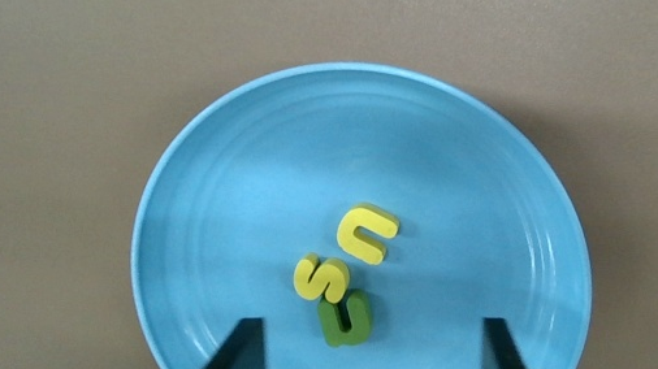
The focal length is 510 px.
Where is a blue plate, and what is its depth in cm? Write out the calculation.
Pixel: (219, 169)
Endpoints: (131, 259), (588, 259)
Apparent size = 588 - 131 = 457 px
Physical size ~ 18.9 cm
Depth = focal length * physical size / apparent size = 510 * 18.9 / 457 = 21.1 cm
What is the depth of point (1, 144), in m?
0.238
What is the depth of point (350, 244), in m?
0.217
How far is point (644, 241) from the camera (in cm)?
22.1
